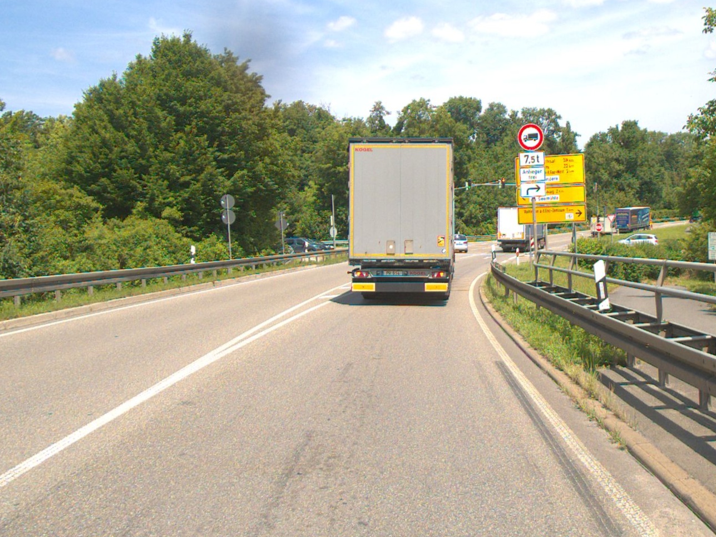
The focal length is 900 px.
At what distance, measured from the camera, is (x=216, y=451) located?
6828 mm

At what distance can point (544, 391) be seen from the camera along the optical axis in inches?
369

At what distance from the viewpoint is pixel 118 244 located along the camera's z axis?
3104 cm

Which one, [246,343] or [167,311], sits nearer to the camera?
[246,343]

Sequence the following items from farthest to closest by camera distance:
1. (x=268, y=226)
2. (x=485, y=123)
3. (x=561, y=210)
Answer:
(x=268, y=226) → (x=561, y=210) → (x=485, y=123)

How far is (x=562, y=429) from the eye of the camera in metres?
7.43

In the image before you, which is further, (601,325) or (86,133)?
(86,133)

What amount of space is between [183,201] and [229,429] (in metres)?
33.8

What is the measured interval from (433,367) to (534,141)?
10536 millimetres

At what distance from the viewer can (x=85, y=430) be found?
7432mm

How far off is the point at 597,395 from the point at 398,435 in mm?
2452

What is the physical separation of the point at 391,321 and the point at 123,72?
2889 cm

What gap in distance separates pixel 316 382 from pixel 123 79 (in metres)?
35.5

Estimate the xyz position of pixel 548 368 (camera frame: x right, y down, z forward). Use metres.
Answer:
(2.32, 1.16, 10.89)

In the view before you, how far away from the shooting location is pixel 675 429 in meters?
6.91

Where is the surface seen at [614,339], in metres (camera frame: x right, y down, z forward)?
(2.78, 0.74, 9.62)

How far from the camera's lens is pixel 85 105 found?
42321 mm

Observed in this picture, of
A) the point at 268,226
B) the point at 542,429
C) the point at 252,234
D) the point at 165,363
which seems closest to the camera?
the point at 542,429

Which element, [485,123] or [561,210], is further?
[561,210]

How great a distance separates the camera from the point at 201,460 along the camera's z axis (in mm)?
6564

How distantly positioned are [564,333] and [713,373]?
5667mm

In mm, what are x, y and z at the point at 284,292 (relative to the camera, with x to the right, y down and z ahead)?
(-2181, 689, 27001)

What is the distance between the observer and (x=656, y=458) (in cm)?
627
